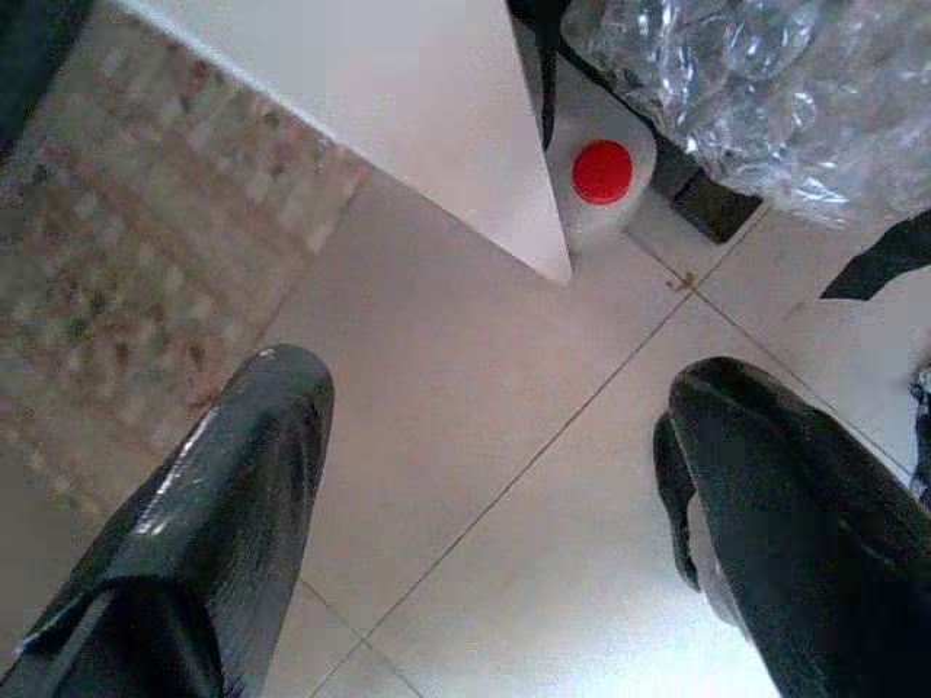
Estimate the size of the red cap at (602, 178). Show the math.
Actual span ~ 4.2 cm
Edge pixels: (602, 140), (602, 204)
Span in the image = 204 - 140 = 64 px
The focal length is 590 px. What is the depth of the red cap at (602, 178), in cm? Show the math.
Depth = focal length * actual span / span in the image = 590 * 4.2 / 64 = 38.7 cm
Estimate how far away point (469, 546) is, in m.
0.701
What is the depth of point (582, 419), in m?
0.659
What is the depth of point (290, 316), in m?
0.730
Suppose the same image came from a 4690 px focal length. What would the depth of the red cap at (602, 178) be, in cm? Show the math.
Depth = focal length * actual span / span in the image = 4690 * 4.2 / 64 = 307.8 cm
